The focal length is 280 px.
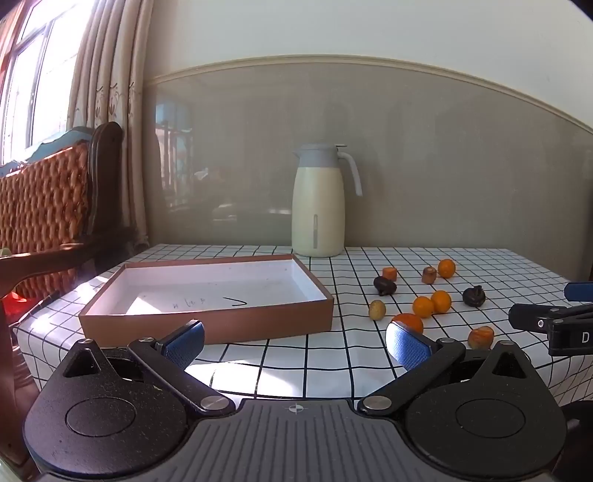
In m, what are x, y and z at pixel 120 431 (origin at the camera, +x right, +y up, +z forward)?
(-0.039, -0.038, 0.042)

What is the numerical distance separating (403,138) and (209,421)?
2.682ft

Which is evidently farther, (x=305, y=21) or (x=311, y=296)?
(x=305, y=21)

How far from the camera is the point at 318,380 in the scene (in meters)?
0.259

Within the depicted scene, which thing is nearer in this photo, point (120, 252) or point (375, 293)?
point (375, 293)

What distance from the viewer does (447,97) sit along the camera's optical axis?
65.4 centimetres

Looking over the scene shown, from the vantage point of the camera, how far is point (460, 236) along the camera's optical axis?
76.0 cm

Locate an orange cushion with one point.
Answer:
(48,208)

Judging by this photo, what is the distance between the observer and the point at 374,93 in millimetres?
674

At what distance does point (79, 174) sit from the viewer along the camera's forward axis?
23.50 inches

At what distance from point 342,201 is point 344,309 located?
327 mm

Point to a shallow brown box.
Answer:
(207, 322)

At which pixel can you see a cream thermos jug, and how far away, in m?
[318, 201], 0.631 m

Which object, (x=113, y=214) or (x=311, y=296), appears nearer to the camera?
(x=311, y=296)

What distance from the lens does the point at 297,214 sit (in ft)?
2.163

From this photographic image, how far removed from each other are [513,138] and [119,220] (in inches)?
52.07

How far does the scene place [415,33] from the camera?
61.3 cm

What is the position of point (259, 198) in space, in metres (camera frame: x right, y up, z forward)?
(-0.108, 0.165, 0.777)

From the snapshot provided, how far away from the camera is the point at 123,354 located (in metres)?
0.081

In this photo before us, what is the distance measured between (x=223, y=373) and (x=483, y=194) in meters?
0.868
